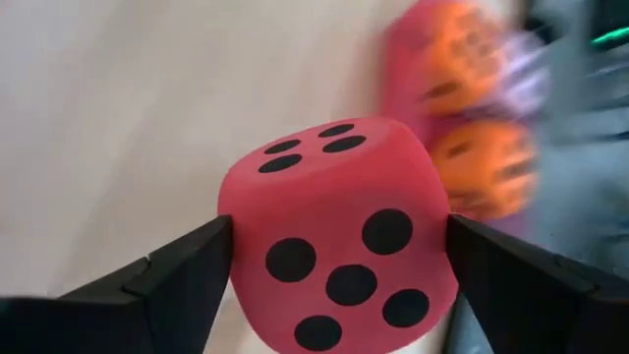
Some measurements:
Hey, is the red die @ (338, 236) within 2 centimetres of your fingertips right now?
Yes.
